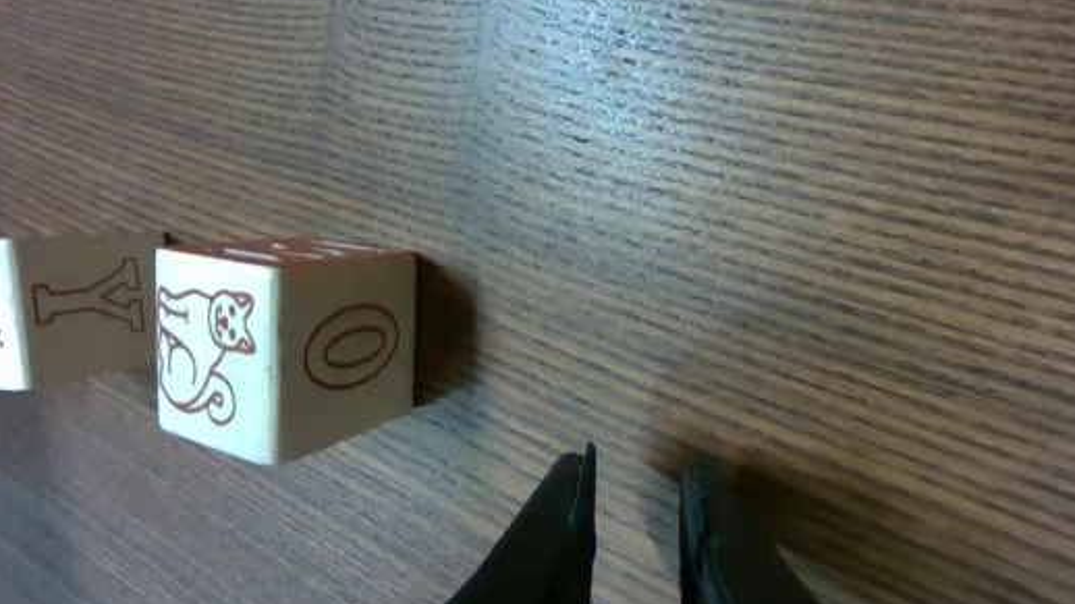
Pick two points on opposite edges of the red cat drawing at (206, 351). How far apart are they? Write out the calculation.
Real size: about 1.9 cm
Endpoints: (206, 293), (206, 412)
Size in pixels = 412 - 293 = 119 px
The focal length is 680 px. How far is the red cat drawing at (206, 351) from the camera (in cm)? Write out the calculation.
Depth = focal length * real size / size in pixels = 680 * 1.9 / 119 = 10.9 cm
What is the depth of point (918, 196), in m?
0.087
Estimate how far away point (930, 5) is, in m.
0.085
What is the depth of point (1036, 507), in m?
0.083
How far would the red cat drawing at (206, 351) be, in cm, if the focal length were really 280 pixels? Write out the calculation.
Depth = focal length * real size / size in pixels = 280 * 1.9 / 119 = 4.5 cm
